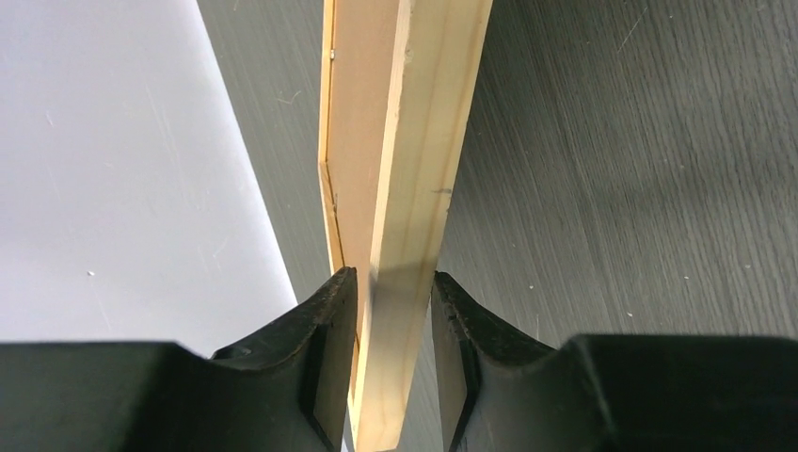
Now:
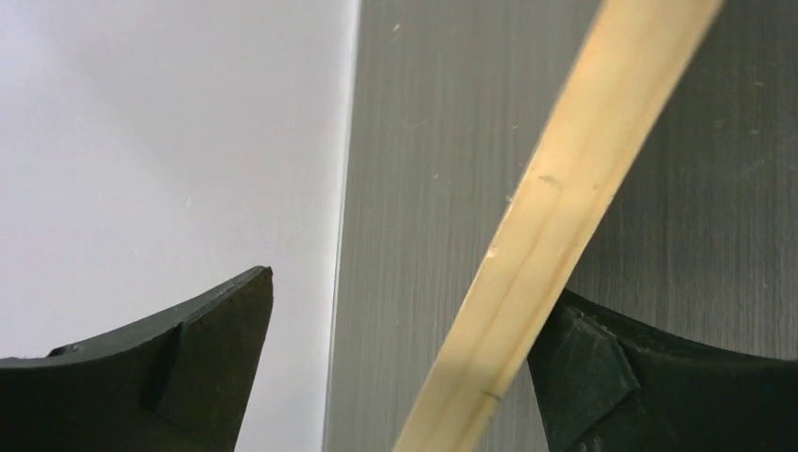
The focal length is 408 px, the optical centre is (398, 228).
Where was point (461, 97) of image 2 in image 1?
[319, 47]
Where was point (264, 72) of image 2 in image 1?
[111, 98]
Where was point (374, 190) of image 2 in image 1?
[283, 179]
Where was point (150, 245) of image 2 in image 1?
[70, 333]
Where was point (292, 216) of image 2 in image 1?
[215, 236]
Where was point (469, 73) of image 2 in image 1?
[315, 17]
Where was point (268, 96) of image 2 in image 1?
[129, 123]
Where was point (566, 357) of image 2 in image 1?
on the gripper
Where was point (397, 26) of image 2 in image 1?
out of view
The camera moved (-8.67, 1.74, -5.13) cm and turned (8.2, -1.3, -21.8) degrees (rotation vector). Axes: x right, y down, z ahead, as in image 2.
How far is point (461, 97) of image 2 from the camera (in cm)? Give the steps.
In image 1: (319, 47)
Lens distortion: small
With the camera's turn undone = (319, 47) rotated by (-8.2, 1.3, 21.8) degrees = (390, 99)
Disparity in x = 390 - 461 = -71 px
Pixels from centre = 390 - 398 = -8 px
Depth = (focal length * move right - pixels from centre * move ahead) / disparity = (408 * (-8.67) - (-8) * (-5.13)) / (-71) = (-3537.36 - 41.04) / (-71) = -3578.4 / (-71) = 50.4 cm
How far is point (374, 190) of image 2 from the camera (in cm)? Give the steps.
In image 1: (283, 179)
Lens distortion: small
With the camera's turn undone = (283, 179) rotated by (-8.2, 1.3, 21.8) degrees = (309, 200)
Disparity in x = 309 - 374 = -65 px
Pixels from centre = 309 - 398 = -89 px
Depth = (focal length * move right - pixels from centre * move ahead) / disparity = (408 * (-8.67) - (-89) * (-5.13)) / (-65) = (-3537.36 - 456.57) / (-65) = -3993.93 / (-65) = 61.4 cm
